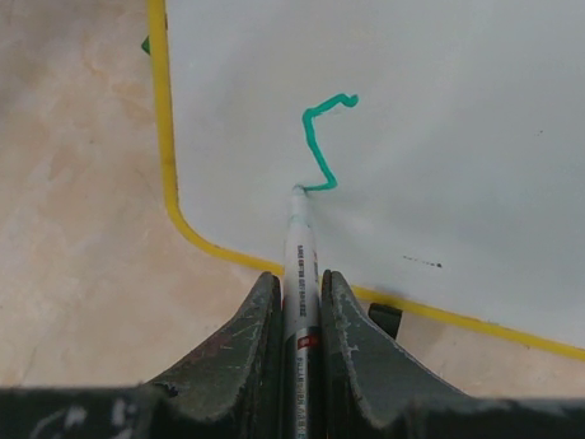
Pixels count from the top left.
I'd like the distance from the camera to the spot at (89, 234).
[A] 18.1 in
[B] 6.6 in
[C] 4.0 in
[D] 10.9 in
D
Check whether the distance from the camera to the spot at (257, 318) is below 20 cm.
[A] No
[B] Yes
B
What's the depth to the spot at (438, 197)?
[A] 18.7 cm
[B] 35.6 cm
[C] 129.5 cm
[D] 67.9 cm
A
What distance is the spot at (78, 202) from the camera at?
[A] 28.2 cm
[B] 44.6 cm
A
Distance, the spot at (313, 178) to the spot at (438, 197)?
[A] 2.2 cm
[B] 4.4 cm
B
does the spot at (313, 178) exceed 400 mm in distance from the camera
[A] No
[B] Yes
A
